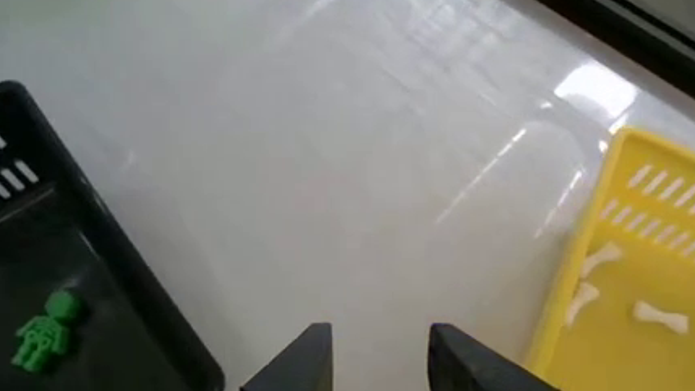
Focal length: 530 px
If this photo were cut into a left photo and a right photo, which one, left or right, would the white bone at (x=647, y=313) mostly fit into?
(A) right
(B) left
(A) right
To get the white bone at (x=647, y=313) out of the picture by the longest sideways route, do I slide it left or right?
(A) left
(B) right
(A) left
